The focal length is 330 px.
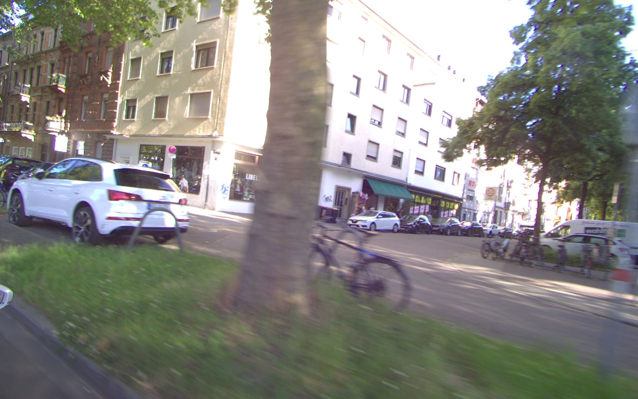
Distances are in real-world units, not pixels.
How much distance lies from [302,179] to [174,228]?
4480 millimetres

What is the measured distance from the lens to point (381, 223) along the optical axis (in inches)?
866

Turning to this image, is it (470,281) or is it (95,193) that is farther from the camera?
(470,281)

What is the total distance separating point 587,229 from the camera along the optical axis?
18744mm

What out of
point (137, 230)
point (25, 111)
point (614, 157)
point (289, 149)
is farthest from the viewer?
point (25, 111)

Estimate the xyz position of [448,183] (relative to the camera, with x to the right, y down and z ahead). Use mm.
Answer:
(14474, -2774, 37224)

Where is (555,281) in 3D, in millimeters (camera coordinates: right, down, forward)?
(7316, 2171, 10200)

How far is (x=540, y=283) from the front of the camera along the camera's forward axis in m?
9.41

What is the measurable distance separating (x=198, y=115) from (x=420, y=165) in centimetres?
2203

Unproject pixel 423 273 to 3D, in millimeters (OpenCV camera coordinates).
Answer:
(2791, 1699, 8856)

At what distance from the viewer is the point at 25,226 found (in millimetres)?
7302

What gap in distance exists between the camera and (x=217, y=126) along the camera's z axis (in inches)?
744

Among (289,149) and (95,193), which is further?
(95,193)

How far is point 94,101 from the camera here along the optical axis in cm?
2663

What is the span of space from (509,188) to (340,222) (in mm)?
38289

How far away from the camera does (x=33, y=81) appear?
33.3 metres

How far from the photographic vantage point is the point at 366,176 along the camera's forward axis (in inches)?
1076

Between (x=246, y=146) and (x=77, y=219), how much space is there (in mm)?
13758

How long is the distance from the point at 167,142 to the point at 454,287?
19.8m

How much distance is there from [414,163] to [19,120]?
42152mm

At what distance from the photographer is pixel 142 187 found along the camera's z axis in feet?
20.3

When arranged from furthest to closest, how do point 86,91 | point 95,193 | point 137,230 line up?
point 86,91, point 95,193, point 137,230

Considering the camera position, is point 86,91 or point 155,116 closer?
point 155,116
